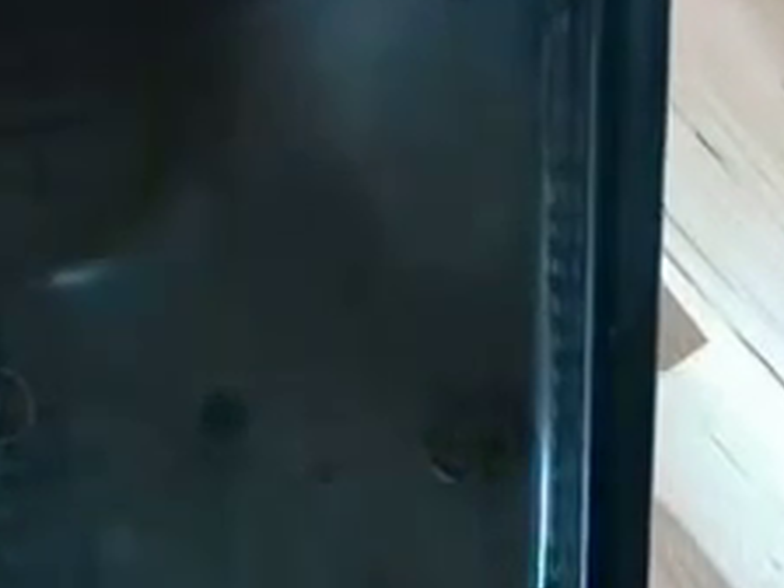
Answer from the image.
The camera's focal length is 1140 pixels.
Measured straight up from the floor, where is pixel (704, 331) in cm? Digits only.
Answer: 0.0
